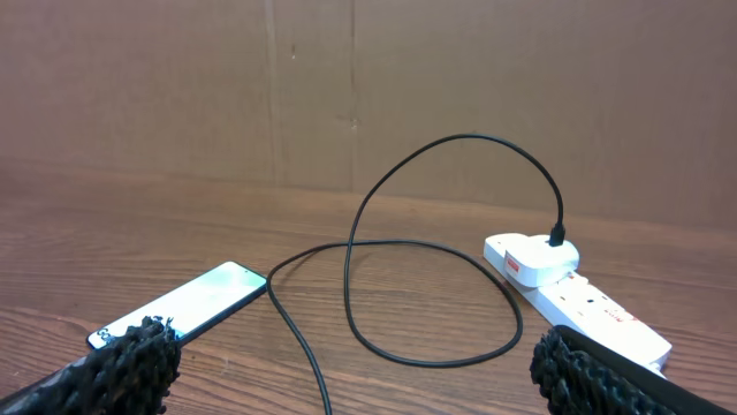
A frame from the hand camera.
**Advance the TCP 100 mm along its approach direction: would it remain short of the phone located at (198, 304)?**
Yes.

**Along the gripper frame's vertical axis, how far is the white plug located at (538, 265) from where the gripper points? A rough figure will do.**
Down by 134 mm.

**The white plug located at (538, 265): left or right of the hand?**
Right.

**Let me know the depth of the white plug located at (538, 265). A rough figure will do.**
365 mm.

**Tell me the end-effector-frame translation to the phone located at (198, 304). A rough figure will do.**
Left by 170 mm, down by 176 mm, forward by 227 mm.

